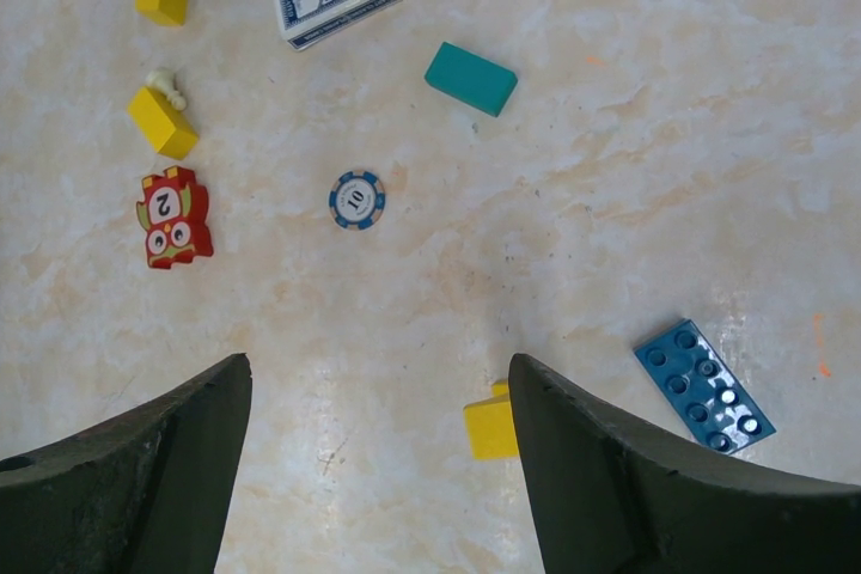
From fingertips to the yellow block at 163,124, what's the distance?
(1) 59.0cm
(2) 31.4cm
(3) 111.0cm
(2)
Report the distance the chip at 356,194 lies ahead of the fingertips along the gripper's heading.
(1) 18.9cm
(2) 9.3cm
(1)
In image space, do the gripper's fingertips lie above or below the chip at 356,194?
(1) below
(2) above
(1)
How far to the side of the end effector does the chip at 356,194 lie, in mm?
20mm left
